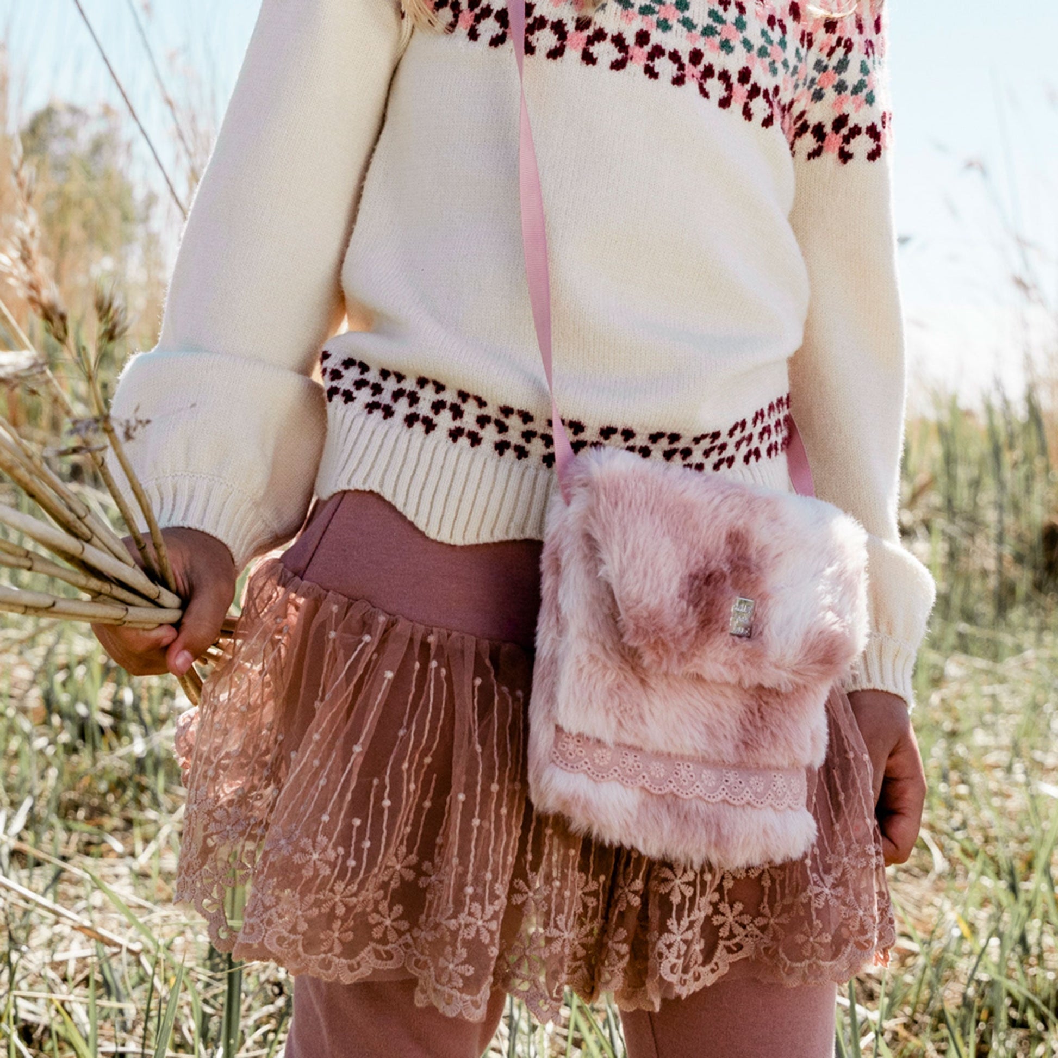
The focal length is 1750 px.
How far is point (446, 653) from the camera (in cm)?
94.3
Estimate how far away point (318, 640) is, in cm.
94.9
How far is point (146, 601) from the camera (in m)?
0.89
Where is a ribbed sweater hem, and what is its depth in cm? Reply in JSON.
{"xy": [458, 481], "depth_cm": 96.5}
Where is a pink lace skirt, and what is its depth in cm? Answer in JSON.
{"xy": [456, 826], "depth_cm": 90.9}
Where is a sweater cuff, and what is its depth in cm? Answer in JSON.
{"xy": [221, 446], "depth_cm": 98.8}
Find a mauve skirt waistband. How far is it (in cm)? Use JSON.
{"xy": [418, 568], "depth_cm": 95.8}
